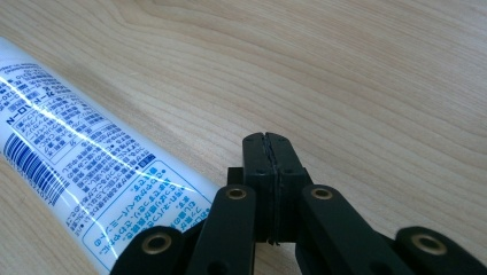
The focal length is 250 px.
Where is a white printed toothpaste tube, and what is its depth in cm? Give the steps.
Position in the image: (115, 187)
Endpoints: (48, 206), (112, 115)
Apparent size = √((112 − 48)² + (206 − 115)²) = 111 px
True size ≈ 4.3 cm
Depth = focal length × true size / apparent size = 250 × 4.3 / 111 = 9.7 cm
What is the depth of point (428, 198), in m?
0.11
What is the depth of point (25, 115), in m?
0.10
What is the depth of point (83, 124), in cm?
10.2
